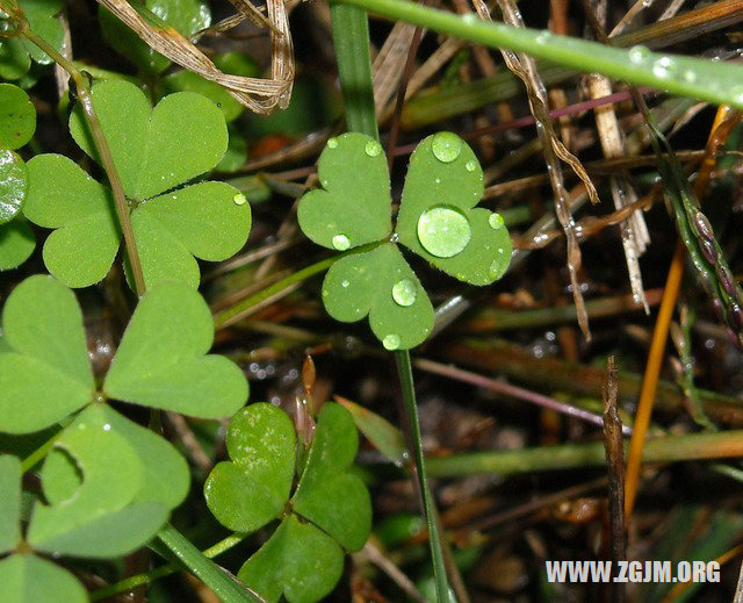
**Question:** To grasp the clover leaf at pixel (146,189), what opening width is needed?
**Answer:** 1.7cm

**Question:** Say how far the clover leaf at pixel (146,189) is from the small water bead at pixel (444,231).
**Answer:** 2.2cm

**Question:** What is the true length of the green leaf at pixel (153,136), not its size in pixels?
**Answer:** 1.2cm

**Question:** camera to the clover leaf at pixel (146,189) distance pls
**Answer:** 8.0cm

